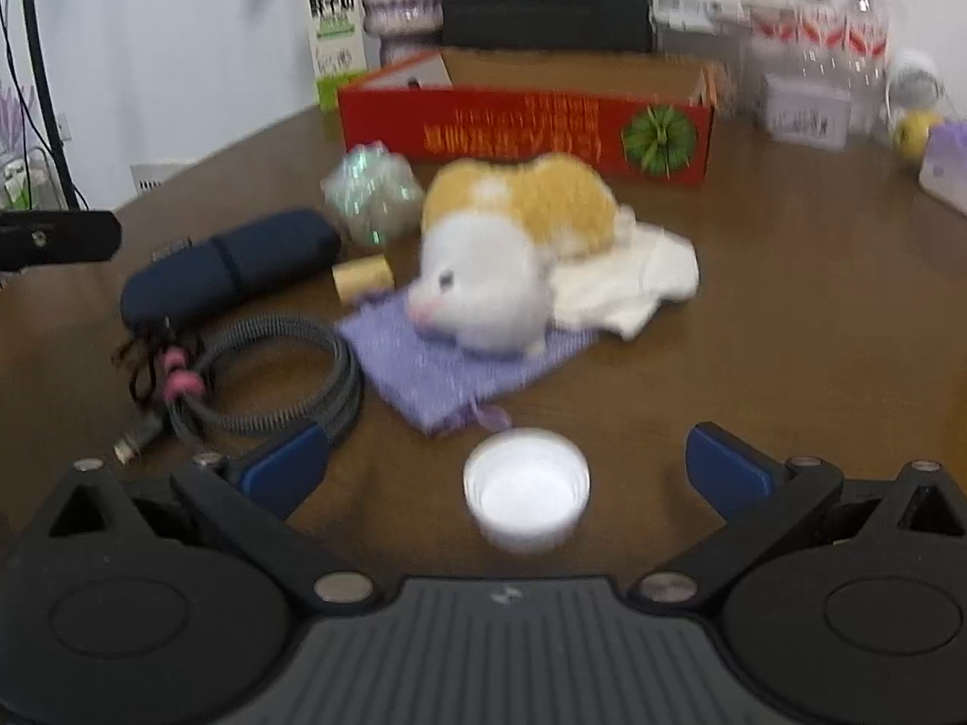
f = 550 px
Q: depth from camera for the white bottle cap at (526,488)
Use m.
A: It's roughly 0.170 m from the lens.
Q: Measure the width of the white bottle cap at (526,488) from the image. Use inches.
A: Something like 1.6 in.
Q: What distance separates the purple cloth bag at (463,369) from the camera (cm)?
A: 23.3 cm or so.
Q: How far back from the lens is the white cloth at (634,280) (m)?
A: 0.265 m, roughly.
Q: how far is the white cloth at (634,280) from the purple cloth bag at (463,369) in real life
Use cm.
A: Roughly 9.4 cm.
